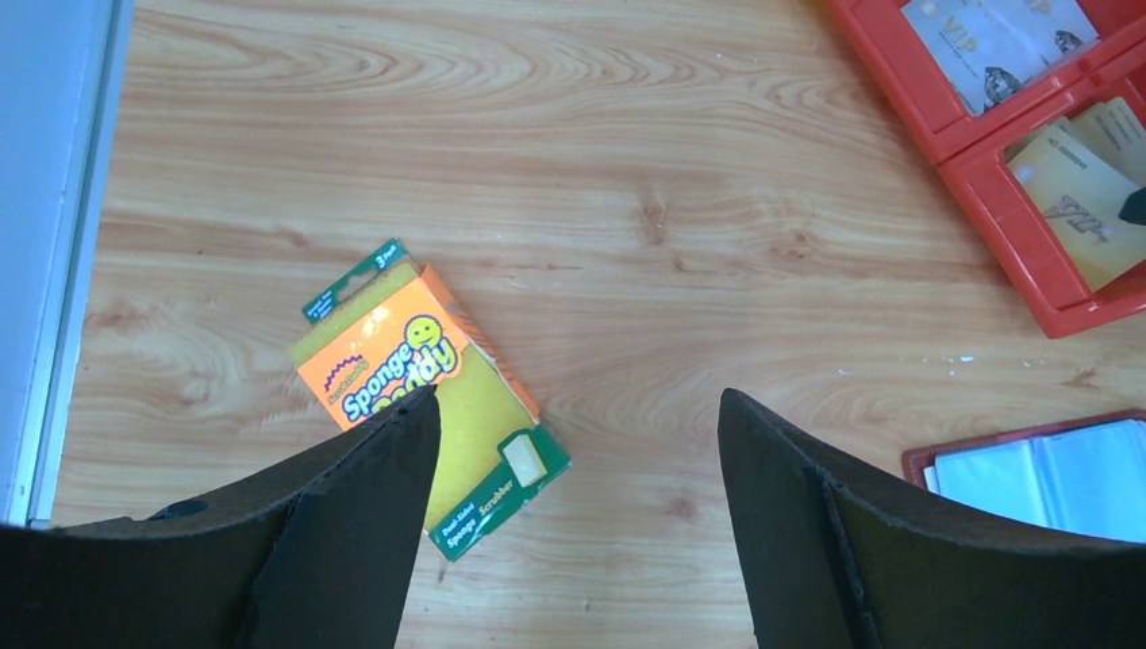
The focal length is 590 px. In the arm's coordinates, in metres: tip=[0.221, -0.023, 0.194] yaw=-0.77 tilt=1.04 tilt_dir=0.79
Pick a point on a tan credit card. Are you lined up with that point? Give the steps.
Tan credit card: pixel (1080, 189)
Spot straight below the gripper: (567, 410)
Error right in the picture ≈ 0.318 m
Error up in the picture ≈ 0.141 m
Picture right, in the arm's axes = (cos(yaw), sin(yaw)) = (cos(-0.77), sin(-0.77)) = (0.718, -0.696)
Picture up, in the arm's axes = (-sin(yaw), cos(yaw)) = (0.696, 0.718)
Move = error right · picture right + error up · picture up = 0.318 · (0.718, -0.696) + 0.141 · (0.696, 0.718) = (0.326, -0.120) m
Goal = tip + move = (0.221, -0.023) + (0.326, -0.120) = (0.547, -0.143) m
Distance to move = √(0.326² + (-0.120)²) = 0.347 m
Lined up (within 0.02 m)? 0.347 ≥ 0.02, so no
